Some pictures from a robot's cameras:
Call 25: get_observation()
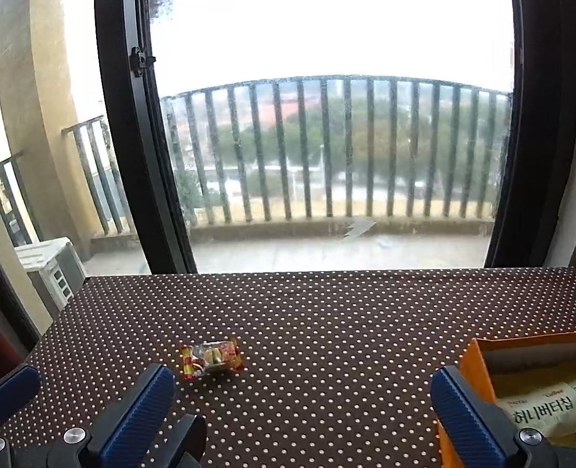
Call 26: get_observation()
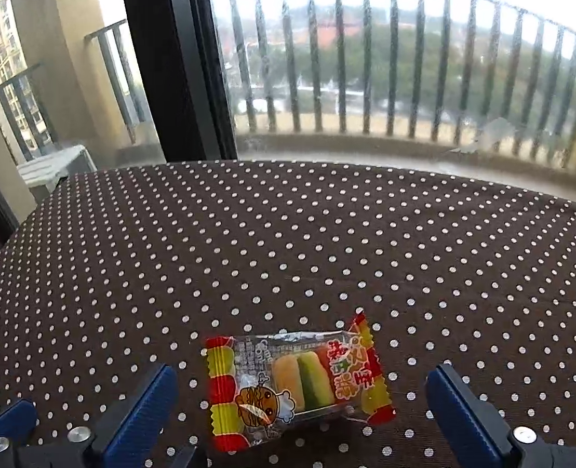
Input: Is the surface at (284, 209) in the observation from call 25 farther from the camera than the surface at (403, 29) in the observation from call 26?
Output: yes
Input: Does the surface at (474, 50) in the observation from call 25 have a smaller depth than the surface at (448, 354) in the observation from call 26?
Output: no
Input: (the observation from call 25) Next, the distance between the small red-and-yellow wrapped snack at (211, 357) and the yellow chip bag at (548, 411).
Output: 12 inches
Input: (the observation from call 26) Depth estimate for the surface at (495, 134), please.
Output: 14 inches
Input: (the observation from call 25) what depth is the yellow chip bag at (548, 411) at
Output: 5 inches
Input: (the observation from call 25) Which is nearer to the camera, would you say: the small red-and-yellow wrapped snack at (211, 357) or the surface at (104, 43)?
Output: the small red-and-yellow wrapped snack at (211, 357)
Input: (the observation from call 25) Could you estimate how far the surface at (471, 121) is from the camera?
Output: 20 inches
